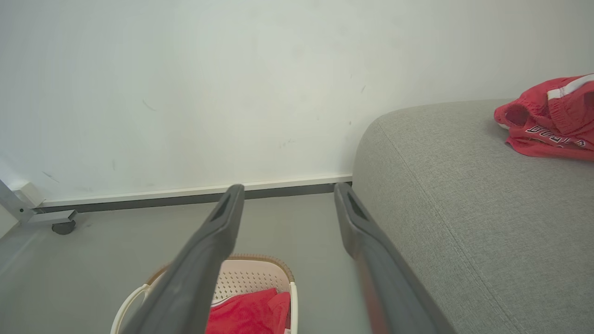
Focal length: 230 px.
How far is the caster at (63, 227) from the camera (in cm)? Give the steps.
Physical span ≈ 7.8 cm
Edges: (52, 230), (74, 226)
Span in pixels = sqrt((74 - 52)^2 + (230 - 226)^2) = 22 px
Depth = focal length * physical span / span in pixels = 230 * 7.8 / 22 = 81.5 cm
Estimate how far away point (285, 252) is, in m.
0.646
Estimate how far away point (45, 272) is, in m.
0.666
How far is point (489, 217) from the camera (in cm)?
25.8
